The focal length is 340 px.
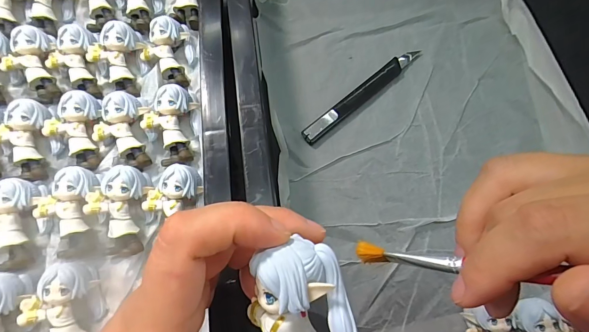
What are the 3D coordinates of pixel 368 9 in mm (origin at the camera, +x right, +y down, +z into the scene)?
(77, -161, 349)

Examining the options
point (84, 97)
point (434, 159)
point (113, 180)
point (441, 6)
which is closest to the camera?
point (113, 180)

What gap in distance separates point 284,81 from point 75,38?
175 mm

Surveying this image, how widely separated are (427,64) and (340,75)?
8.5 cm

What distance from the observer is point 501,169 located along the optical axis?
4.89 inches

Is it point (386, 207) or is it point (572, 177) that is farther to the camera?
point (386, 207)

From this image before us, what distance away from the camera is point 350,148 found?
11.88 inches

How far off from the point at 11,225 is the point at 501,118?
400 mm

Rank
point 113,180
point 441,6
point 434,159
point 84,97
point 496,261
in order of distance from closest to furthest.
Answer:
point 496,261
point 113,180
point 84,97
point 434,159
point 441,6

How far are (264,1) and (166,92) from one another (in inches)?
6.21

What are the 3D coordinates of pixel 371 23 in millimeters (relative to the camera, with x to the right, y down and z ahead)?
(78, -144, 343)

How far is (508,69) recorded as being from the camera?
1.073ft

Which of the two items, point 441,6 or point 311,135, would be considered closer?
point 311,135

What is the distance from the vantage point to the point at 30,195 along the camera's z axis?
0.799 feet

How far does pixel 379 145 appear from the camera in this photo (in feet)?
0.995

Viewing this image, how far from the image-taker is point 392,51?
1.103 ft

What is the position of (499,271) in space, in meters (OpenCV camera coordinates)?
(0.061, 0.032, 0.102)

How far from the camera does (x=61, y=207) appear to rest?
0.236m

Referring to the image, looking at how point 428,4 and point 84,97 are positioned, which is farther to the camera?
point 428,4

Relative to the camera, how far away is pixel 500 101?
1.035ft

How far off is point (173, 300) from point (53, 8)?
0.329 meters

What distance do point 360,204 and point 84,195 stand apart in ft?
0.682

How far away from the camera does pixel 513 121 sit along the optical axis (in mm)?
309
